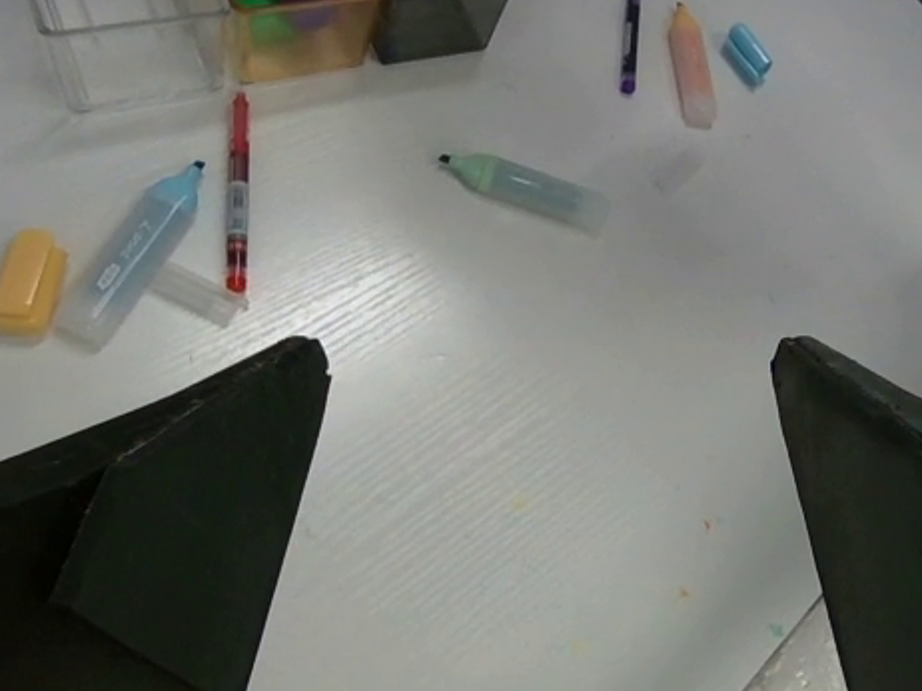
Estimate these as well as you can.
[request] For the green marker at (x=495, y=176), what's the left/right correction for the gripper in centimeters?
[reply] left by 4.1 cm
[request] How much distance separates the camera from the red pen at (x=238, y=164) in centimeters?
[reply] about 39.9 cm
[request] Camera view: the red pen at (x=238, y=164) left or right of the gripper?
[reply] left
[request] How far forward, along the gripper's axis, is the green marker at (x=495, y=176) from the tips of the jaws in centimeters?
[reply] about 24.1 cm
